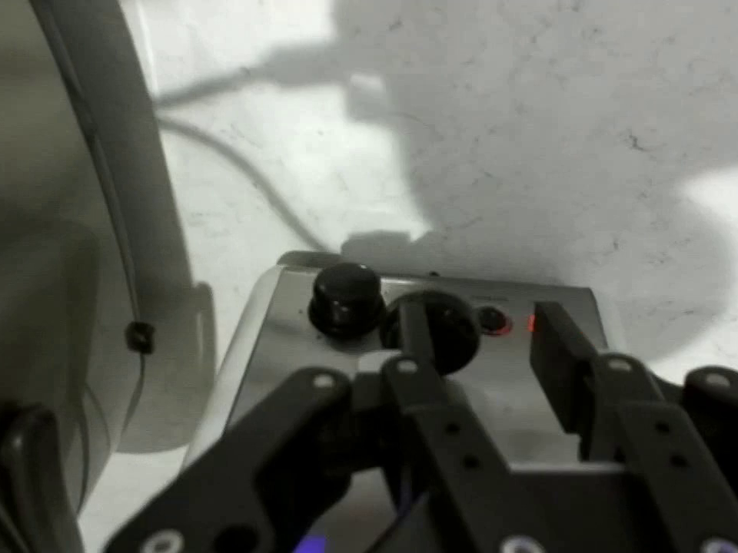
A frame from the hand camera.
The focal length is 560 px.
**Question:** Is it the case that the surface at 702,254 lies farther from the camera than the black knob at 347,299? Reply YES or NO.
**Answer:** YES

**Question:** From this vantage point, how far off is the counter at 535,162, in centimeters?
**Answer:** Its depth is about 22.0 centimeters.

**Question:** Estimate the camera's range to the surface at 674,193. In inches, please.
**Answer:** Roughly 8.8 inches from the viewpoint.

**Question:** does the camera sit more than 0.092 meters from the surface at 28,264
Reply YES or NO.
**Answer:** YES

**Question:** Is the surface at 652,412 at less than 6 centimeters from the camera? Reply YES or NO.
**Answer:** NO

